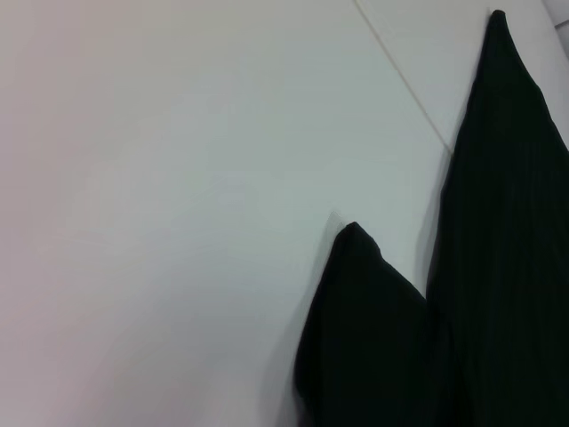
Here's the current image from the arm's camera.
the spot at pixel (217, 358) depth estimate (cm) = 18.0
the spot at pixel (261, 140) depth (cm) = 23.2
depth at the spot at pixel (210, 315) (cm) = 18.3
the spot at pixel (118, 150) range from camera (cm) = 17.5
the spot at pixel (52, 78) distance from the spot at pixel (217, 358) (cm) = 10.2
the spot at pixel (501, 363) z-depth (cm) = 33.2
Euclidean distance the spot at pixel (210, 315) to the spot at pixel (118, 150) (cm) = 6.2
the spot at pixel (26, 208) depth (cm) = 14.7
